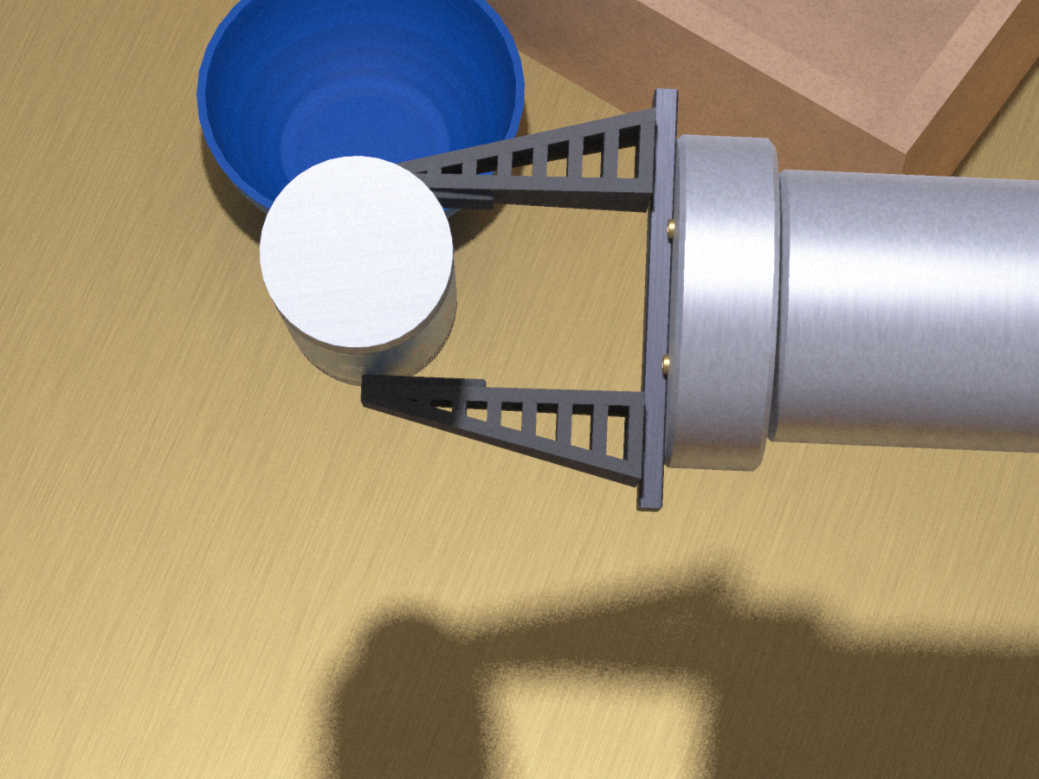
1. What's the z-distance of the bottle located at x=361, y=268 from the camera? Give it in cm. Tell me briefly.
Approximately 79.5 cm.
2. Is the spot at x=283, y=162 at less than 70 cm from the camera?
nope
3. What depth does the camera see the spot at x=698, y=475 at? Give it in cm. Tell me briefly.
Approximately 118.3 cm.
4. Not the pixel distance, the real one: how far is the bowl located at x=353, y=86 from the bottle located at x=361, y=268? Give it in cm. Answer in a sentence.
The distance is about 46.3 cm.
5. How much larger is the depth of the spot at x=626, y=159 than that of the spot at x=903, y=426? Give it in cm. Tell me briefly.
Around 39.6 cm, I think.
